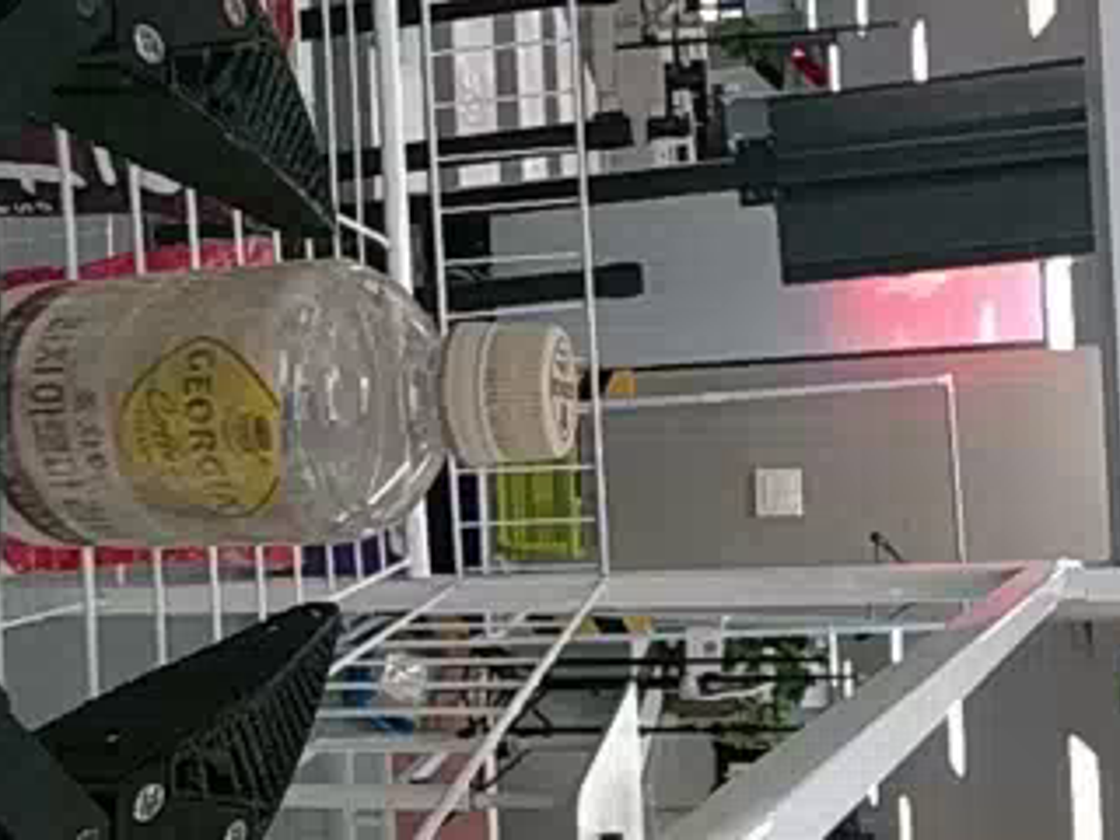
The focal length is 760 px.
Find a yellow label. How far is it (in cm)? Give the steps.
Position in the image: (204, 428)
Endpoints: (197, 337), (197, 512)
Size in pixels = 512 - 337 = 175 px
Physical size ≈ 3.5 cm
Depth = focal length × physical size / size in pixels = 760 × 3.5 / 175 = 15.2 cm
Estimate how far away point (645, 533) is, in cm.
206.5
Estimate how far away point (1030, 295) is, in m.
1.95
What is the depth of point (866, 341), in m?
2.02
